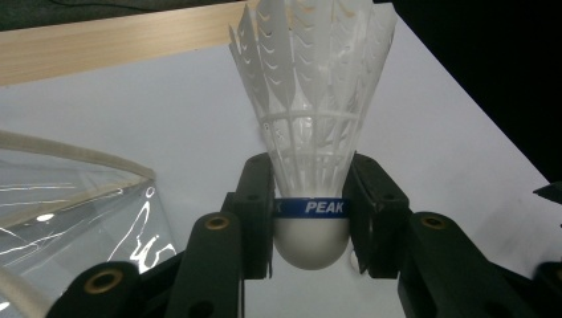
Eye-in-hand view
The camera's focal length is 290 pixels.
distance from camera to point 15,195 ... 252 mm
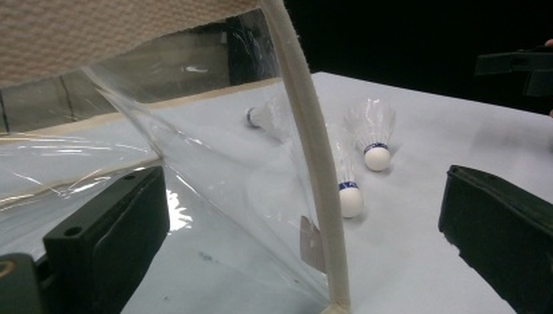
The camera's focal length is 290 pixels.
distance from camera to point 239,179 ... 290 mm
